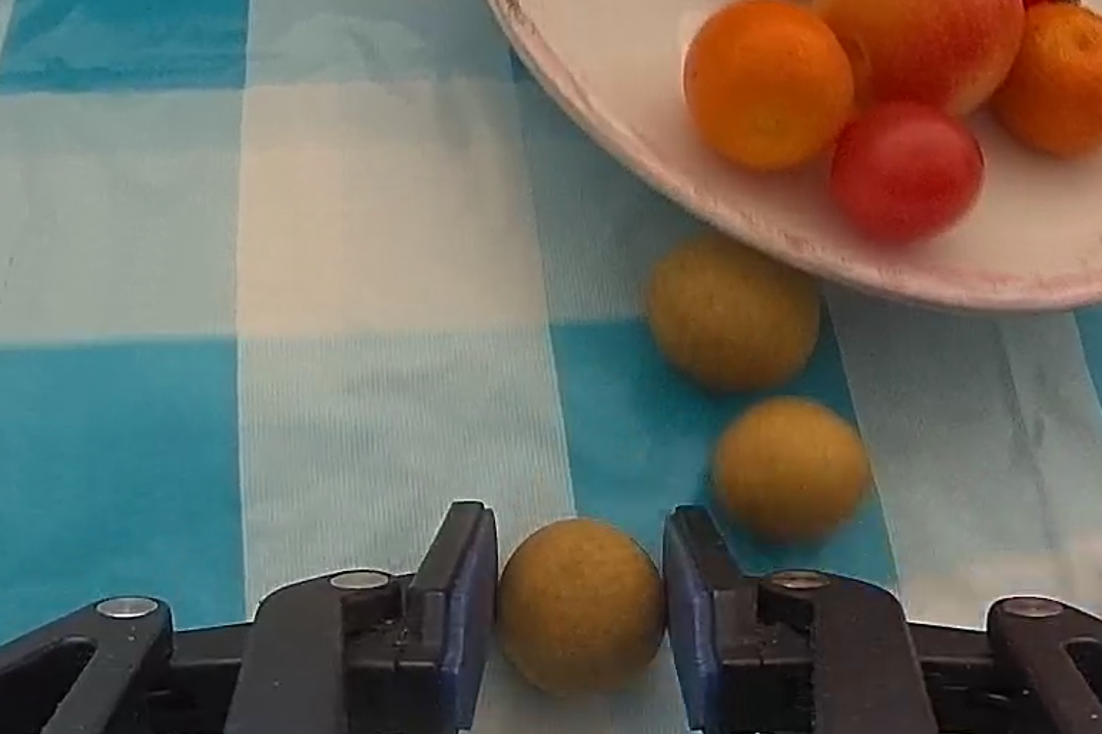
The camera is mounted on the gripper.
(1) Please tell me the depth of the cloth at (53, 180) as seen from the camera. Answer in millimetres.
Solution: 191
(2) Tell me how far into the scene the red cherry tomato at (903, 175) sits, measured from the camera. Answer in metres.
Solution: 0.189
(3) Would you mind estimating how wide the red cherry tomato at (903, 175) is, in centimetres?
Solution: 2.7
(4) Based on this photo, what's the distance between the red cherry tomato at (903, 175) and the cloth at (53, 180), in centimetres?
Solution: 16.3
